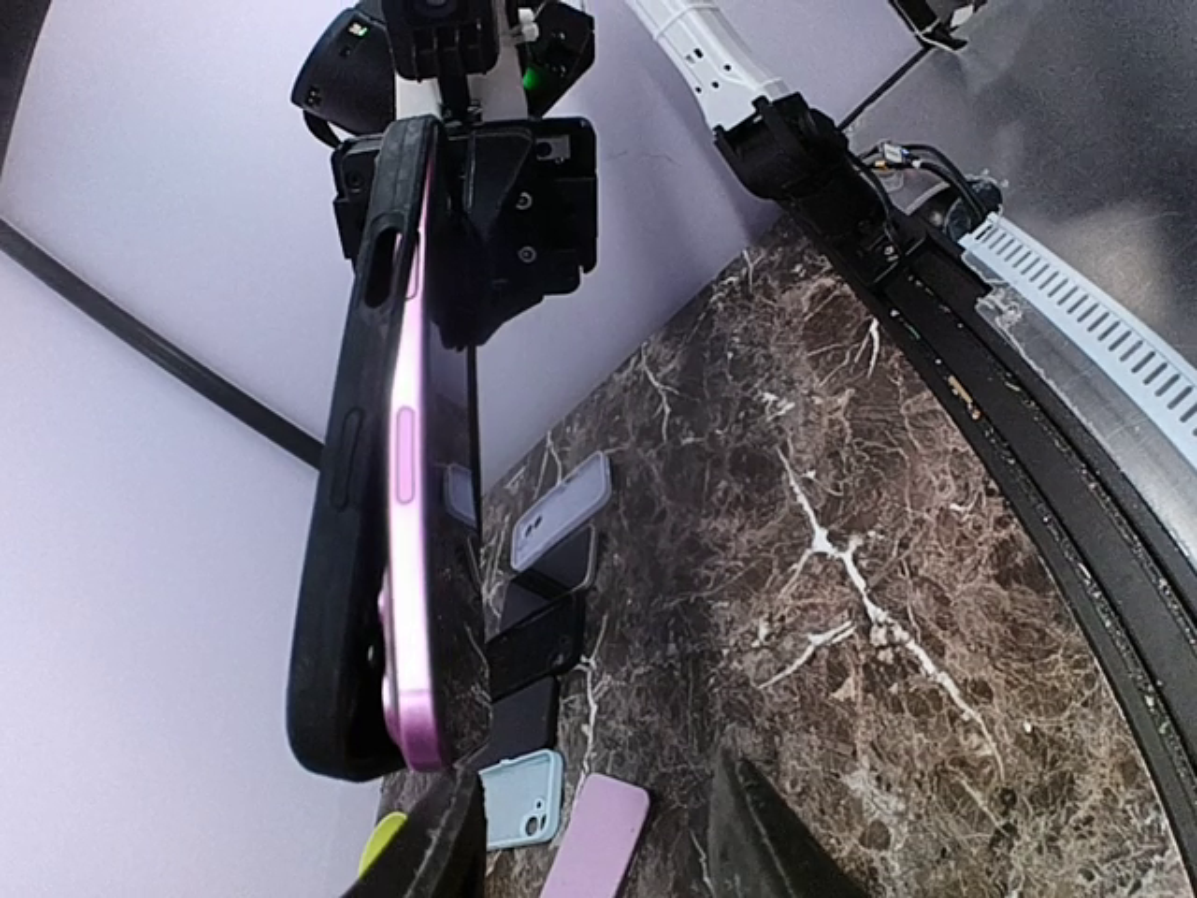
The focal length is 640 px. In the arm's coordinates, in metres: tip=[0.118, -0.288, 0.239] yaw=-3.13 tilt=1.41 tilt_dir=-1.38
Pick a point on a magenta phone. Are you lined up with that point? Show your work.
Magenta phone: at (431, 603)
Spot straight below the gripper: (1005, 874)
Offset right in the image ≈ -0.007 m
Offset up in the image ≈ 0.026 m
Image right, in the arm's axes = (cos(yaw), sin(yaw)) = (cos(-3.13), sin(-3.13)) = (-1.000, -0.012)
Image up, in the arm's axes = (-sin(yaw), cos(yaw)) = (0.012, -1.000)
Move = offset right × image right + offset up × image up = -0.007 × (-1.000, -0.012) + 0.026 × (0.012, -1.000) = (0.007, -0.026) m
Target = tip + move = (0.118, -0.288) + (0.007, -0.026) = (0.125, -0.314) m
Length of the move = √(0.007² + (-0.026)²) = 0.027 m
Lined up (within 0.02 m)? 0.027 ≥ 0.02, so no
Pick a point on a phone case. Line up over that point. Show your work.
Phone case: at (520, 786)
Spot straight below the gripper: (1005, 874)
Offset right in the image ≈ -0.337 m
Offset up in the image ≈ 0.167 m
Image right, in the arm's axes = (cos(yaw), sin(yaw)) = (cos(-3.13), sin(-3.13)) = (-1.000, -0.012)
Image up, in the arm's axes = (-sin(yaw), cos(yaw)) = (0.012, -1.000)
Move = offset right × image right + offset up × image up = -0.337 × (-1.000, -0.012) + 0.167 × (0.012, -1.000) = (0.339, -0.163) m
Target = tip + move = (0.118, -0.288) + (0.339, -0.163) = (0.457, -0.451) m
Length of the move = √(0.339² + (-0.163)²) = 0.376 m
Lined up before moving (within 0.02 m)? 0.376 ≥ 0.02, so no
